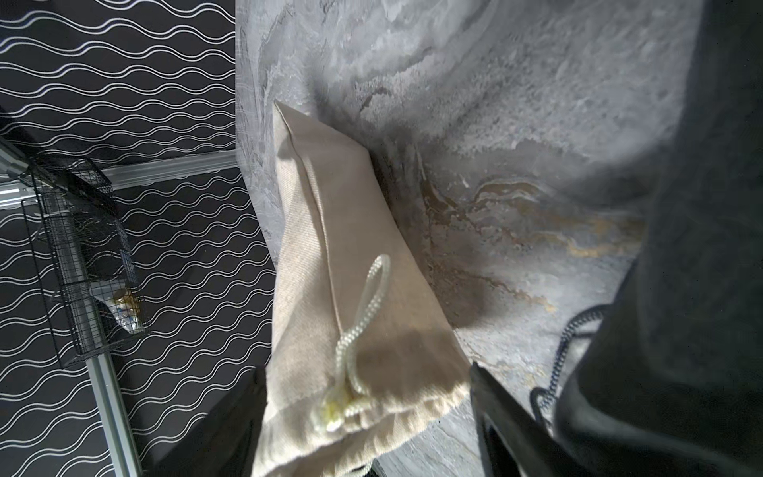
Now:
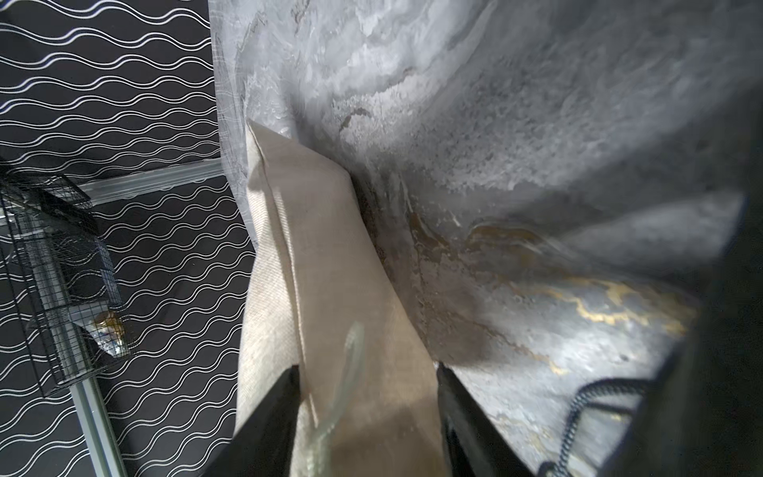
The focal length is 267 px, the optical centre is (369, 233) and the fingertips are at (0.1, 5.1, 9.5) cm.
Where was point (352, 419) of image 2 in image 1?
[372, 333]
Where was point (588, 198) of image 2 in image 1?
[577, 148]
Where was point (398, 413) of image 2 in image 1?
[410, 333]
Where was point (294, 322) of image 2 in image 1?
[323, 259]
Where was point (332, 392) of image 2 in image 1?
[357, 310]
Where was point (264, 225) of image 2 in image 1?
[296, 186]
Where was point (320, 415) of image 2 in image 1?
[348, 327]
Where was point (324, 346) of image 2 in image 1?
[349, 279]
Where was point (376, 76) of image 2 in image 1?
[397, 57]
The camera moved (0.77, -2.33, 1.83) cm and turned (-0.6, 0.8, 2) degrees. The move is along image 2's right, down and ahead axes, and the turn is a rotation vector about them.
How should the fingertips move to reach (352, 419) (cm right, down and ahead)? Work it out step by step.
Match in image 1: (372, 333)
Lens distortion: small
Corrected for the turn = (372, 333) rotated by (0.6, -0.8, -2) degrees = (372, 330)
Disparity in y = 330 - 419 = -89 px
Pixels from centre = 330 - 233 = 97 px
Depth = (focal length × move down - pixels from centre × move ahead) / disparity = (267 × (-2.33) - 97 × 1.83) / (-89) = (-622.11 - 177.51) / (-89) = -799.62 / (-89) = 9.0 cm
Right of the camera ≈ -0.6 cm
Down from the camera ≈ 5.9 cm
Offset = (right, down, depth) - fingertips = (-0.6, 5.9, 9.0) - (0.1, 5.1, 9.5) = (-0.7, 0.8, -0.5) cm
Is that point where the fingertips would close? yes
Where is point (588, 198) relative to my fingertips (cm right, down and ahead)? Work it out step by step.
Match in image 1: (577, 148)
Lens distortion: small
Corrected for the turn = (577, 148) rotated by (0.6, -0.8, -2) degrees = (569, 139)
Disparity in y = 139 - 198 = -59 px
Pixels from centre = 139 - 233 = -94 px
Depth = (focal length × move down - pixels from centre × move ahead) / disparity = (267 × (-2.33) - (-94) × 1.83) / (-59) = (-622.11 - (-172.02)) / (-59) = -450.09 / (-59) = 7.6 cm
Right of the camera = (x - centre x) × depth / focal length = (588 - 369) × 7.6 / 267 = 6.2 cm
Down from the camera = (y - centre y) × depth / focal length = (198 - 233) × 7.6 / 267 = -1.0 cm
Offset = (right, down, depth) - fingertips = (6.2, -1.0, 7.6) - (0.1, 5.1, 9.5) = (6.1, -6.1, -1.9) cm
Is that point where the fingertips would close? no
